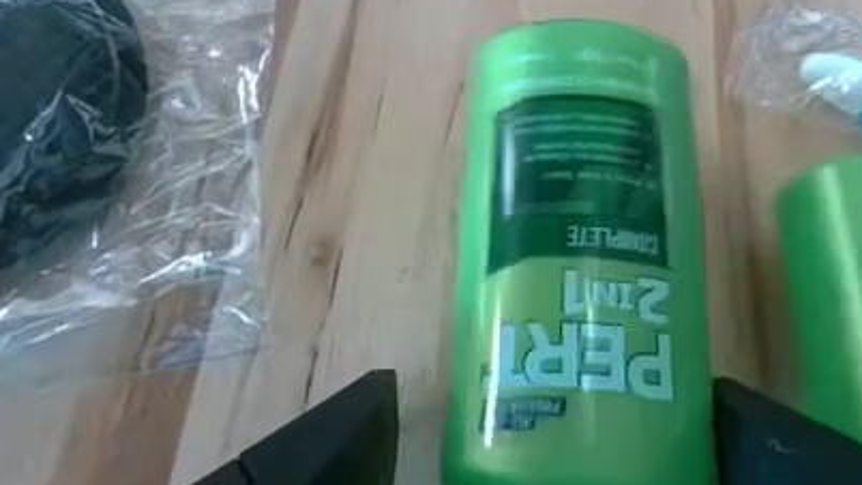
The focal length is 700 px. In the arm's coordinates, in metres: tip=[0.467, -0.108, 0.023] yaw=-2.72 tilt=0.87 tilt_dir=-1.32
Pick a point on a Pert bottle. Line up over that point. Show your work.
Pert bottle: pixel (577, 314)
Spot straight below the gripper: (548, 418)
Gap right in the picture ≈ -0.001 m
Gap up in the picture ≈ 0.008 m
Picture right, in the arm's axes = (cos(yaw), sin(yaw)) = (cos(-2.72), sin(-2.72)) = (-0.912, -0.409)
Picture up, in the arm's axes = (-sin(yaw), cos(yaw)) = (0.409, -0.912)
Move = gap right × picture right + gap up × picture up = -0.001 × (-0.912, -0.409) + 0.008 × (0.409, -0.912) = (0.004, -0.007) m
Target = tip + move = (0.467, -0.108) + (0.004, -0.007) = (0.471, -0.115) m
Length of the move = √(0.004² + (-0.007)²) = 0.008 m
Lined up already (within 0.02 m)? 0.008 < 0.02, so yes
